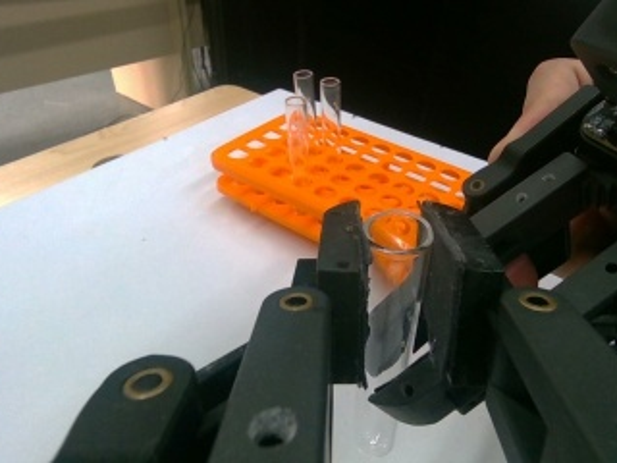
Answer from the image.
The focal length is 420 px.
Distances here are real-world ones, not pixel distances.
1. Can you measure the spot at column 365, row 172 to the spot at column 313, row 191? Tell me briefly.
Estimated: 5.4cm.
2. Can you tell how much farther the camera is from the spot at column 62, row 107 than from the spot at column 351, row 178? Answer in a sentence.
The gap is 169.5cm.
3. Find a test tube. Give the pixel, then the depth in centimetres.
column 394, row 253, 8.7cm
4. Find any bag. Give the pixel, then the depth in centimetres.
I can't find the bag in this picture.
